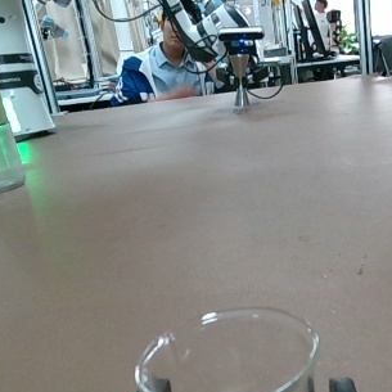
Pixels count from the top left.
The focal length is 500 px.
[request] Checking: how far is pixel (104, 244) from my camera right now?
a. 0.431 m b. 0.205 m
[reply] a
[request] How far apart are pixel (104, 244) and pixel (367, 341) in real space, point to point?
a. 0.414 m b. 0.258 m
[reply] b
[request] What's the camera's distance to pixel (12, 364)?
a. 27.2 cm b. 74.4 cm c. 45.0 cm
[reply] a
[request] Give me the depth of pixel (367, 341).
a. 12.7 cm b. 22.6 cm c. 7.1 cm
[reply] b
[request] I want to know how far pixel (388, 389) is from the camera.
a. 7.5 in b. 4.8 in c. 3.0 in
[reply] a
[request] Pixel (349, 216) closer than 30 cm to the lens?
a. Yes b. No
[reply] b
